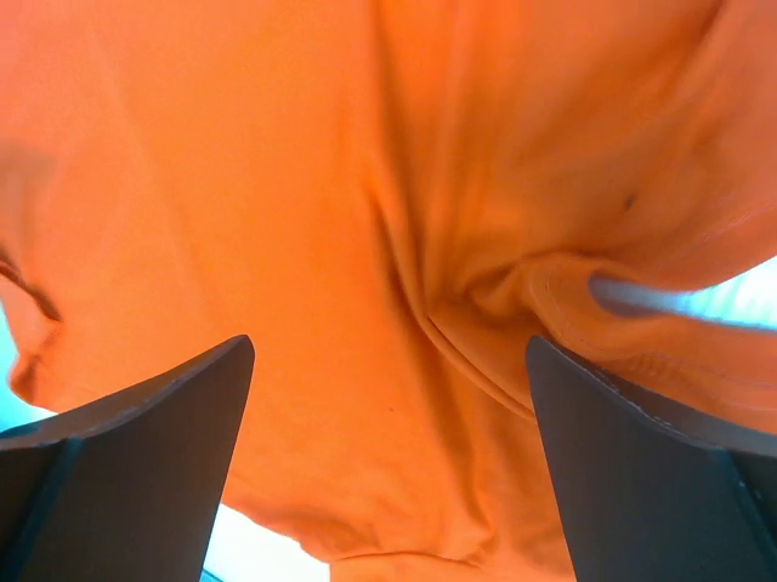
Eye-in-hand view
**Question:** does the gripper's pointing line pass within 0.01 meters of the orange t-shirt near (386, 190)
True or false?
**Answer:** False

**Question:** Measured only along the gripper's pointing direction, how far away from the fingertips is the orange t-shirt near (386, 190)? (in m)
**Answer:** ~0.109 meters

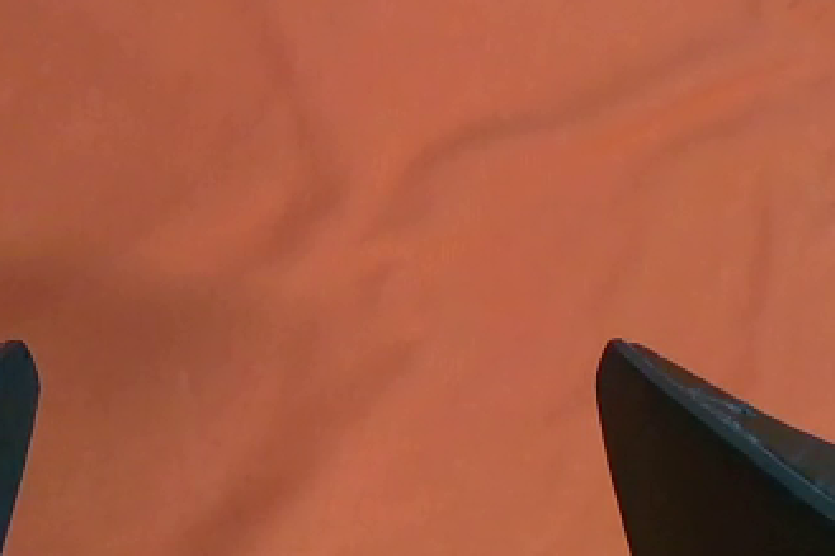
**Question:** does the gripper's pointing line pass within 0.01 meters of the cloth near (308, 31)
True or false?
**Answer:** False

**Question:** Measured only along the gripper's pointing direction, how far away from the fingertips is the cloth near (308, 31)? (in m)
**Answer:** ~0.106 meters

